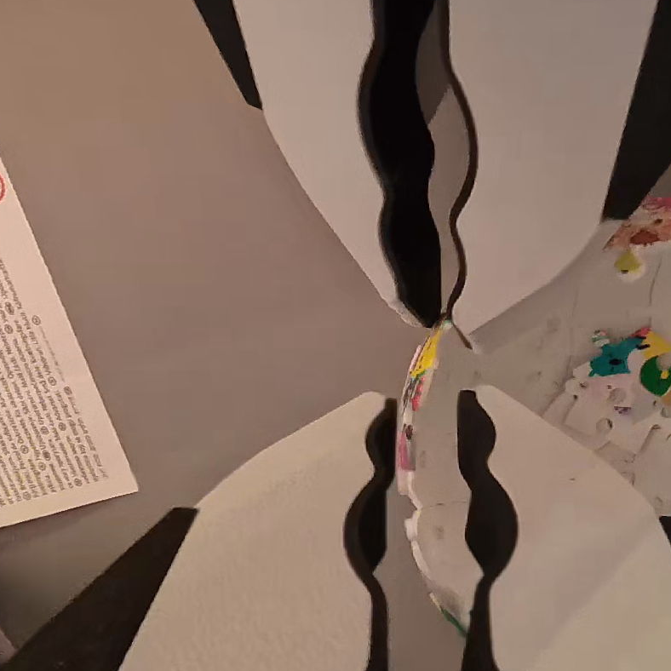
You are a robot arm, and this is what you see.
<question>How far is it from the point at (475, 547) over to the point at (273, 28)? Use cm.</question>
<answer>8.6cm</answer>
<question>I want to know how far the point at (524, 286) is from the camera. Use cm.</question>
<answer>12.0cm</answer>
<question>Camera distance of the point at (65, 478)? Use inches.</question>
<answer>10.3in</answer>
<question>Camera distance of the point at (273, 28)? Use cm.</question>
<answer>11.6cm</answer>
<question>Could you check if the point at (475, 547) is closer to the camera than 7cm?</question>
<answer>No</answer>
